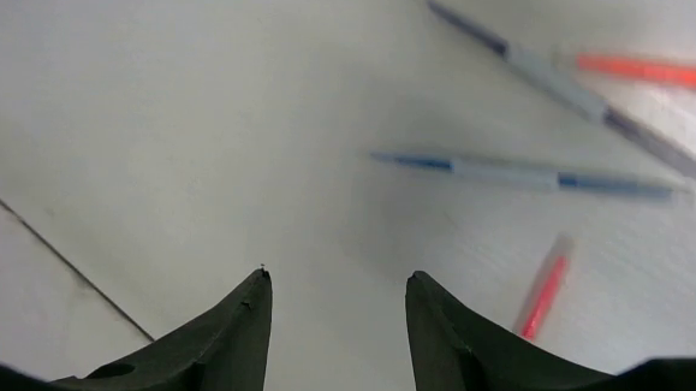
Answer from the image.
Input: How deep is the blue pen seen at [529, 66] relative to the fingertips, in the gripper's pointing direction (cm)? Just the number.
Output: 10.2
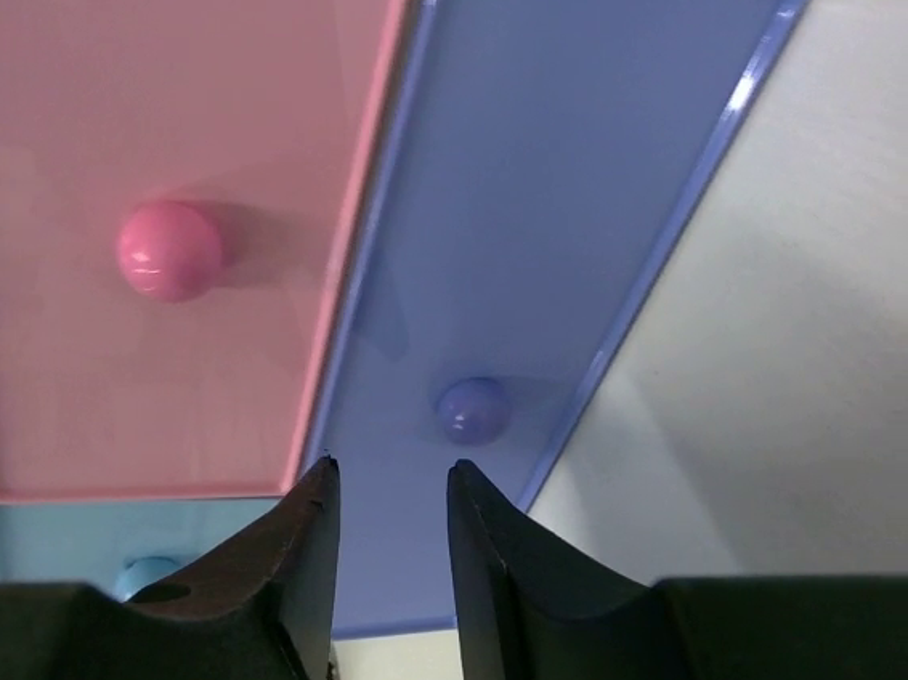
Input: How deep is the pink drawer-box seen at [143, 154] relative to the fingertips, in the gripper's pointing direction (cm)? Just the number.
Output: 2.6
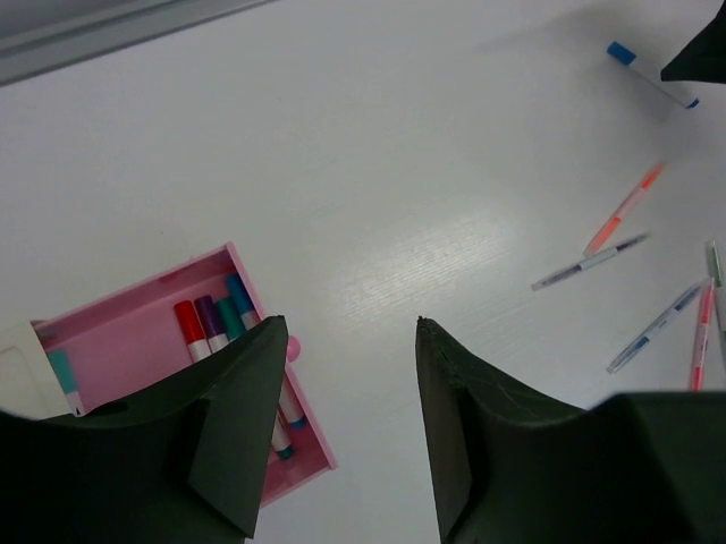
Input: How deep is the pink box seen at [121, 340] relative to the fingertips, in the gripper's pointing direction (cm)? Just the number.
Output: 8.2
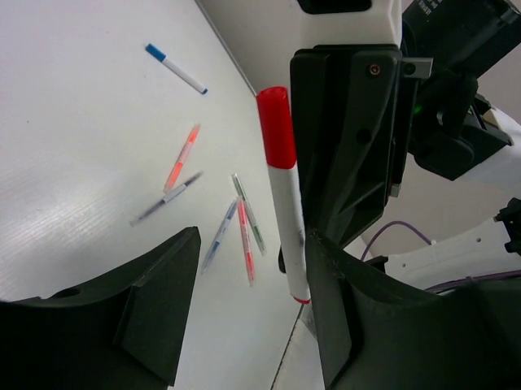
Input: How deep is the red-capped marker seen at [272, 101] relative to the fingertips, in the gripper's pointing direction (cm)? Just the number.
Output: 1.4
